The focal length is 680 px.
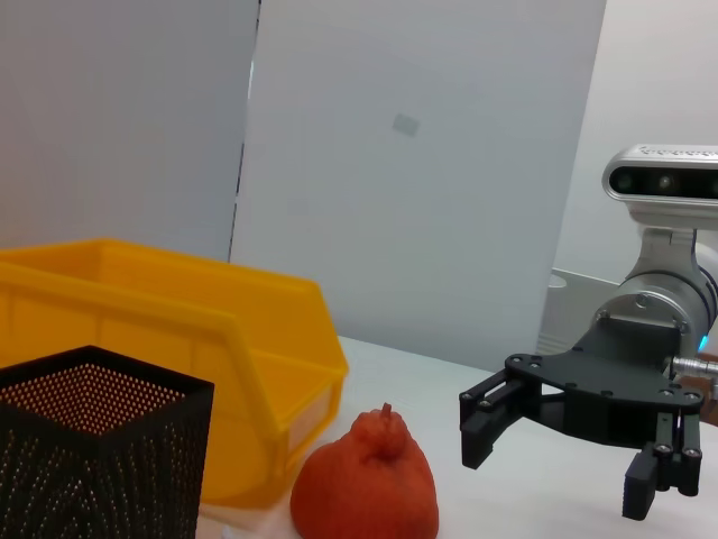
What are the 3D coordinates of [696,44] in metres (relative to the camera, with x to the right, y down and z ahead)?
(0.966, -0.640, 1.932)

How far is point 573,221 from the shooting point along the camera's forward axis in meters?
2.048

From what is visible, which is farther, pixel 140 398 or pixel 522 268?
pixel 522 268

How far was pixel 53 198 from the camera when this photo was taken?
22.04 inches

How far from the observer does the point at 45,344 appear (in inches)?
16.47

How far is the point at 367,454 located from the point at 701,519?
0.955 feet

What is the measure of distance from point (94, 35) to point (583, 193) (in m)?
1.723

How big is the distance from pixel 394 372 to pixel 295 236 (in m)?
0.241

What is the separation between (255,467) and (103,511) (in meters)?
0.151

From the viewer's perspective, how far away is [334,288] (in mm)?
873

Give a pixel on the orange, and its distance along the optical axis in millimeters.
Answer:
[366, 490], 356 millimeters

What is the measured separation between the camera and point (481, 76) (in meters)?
0.808

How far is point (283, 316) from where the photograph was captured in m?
0.508

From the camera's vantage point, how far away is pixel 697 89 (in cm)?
195.2

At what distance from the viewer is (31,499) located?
25.1 cm

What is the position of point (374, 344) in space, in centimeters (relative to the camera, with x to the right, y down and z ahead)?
(2.9, 9.2, 87.4)

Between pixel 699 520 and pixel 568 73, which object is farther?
pixel 568 73

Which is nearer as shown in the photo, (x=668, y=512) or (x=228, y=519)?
(x=228, y=519)
